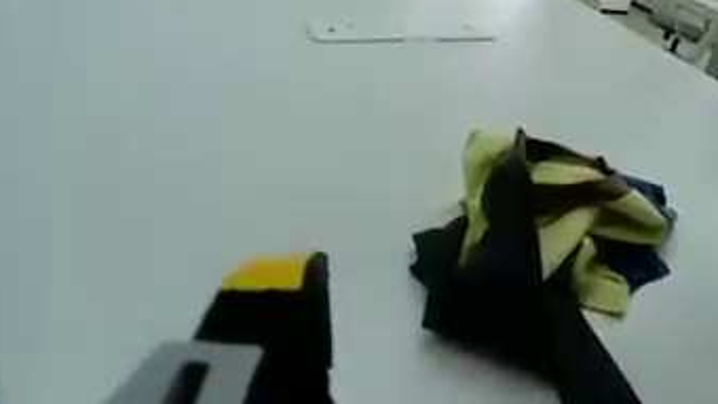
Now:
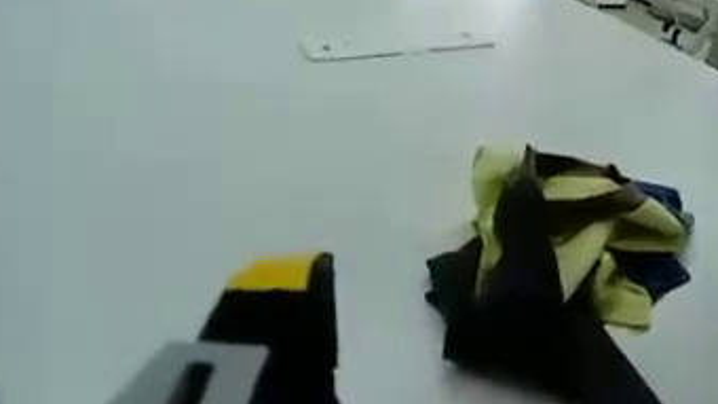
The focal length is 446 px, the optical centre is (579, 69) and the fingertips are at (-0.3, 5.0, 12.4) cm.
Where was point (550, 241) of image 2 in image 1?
[535, 222]
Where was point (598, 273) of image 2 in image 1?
[579, 257]
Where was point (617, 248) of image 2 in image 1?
[598, 235]
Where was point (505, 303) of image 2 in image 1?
[487, 278]
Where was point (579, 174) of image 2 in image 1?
[567, 162]
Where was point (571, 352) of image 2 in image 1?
[549, 332]
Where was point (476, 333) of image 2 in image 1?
[460, 309]
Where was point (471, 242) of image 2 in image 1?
[458, 219]
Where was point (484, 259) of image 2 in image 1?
[469, 235]
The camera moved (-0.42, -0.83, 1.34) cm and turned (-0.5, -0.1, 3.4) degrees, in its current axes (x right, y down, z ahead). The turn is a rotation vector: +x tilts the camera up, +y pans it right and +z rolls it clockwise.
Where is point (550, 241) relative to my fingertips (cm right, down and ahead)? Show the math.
Same point in image 1: (535, 222)
Lens distortion: too large to triangulate
Estimated depth ~ 23.4 cm
Right of the camera ~ -1.6 cm
Down from the camera ~ 9.5 cm
Offset = (right, down, depth) - fingertips = (-1.6, 9.5, 23.4) - (-0.3, 5.0, 12.4) = (-1.3, 4.5, 11.0) cm
Between the fingers? no
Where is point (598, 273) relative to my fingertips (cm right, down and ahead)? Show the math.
Same point in image 1: (579, 257)
Lens distortion: too large to triangulate
Estimated depth ~ 26.4 cm
Right of the camera ~ 1.2 cm
Down from the camera ~ 13.1 cm
Offset = (right, down, depth) - fingertips = (1.2, 13.1, 26.4) - (-0.3, 5.0, 12.4) = (1.5, 8.1, 14.0) cm
Between the fingers? no
